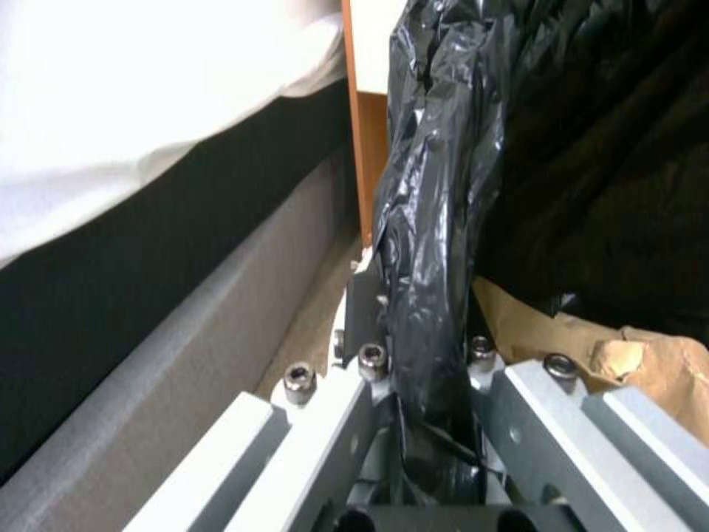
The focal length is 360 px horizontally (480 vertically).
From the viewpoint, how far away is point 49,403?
1.025 feet

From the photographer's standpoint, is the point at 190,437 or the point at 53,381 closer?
the point at 53,381

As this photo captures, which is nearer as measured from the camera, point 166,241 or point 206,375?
point 166,241

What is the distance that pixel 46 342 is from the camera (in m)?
0.294

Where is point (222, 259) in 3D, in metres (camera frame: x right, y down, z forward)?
(-0.163, -0.008, 0.448)

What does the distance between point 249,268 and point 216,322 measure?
7.0cm

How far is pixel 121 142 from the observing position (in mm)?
297

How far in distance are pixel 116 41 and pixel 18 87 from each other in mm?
77

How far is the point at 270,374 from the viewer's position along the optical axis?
0.577 m

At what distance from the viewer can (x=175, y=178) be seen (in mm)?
351

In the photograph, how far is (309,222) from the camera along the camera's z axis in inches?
23.60

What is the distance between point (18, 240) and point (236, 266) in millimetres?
226

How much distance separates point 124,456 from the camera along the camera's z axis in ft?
1.182

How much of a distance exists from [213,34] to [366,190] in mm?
308

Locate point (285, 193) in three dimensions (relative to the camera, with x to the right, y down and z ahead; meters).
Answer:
(-0.097, -0.079, 0.514)

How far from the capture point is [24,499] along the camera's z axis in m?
0.301

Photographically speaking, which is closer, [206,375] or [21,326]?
[21,326]
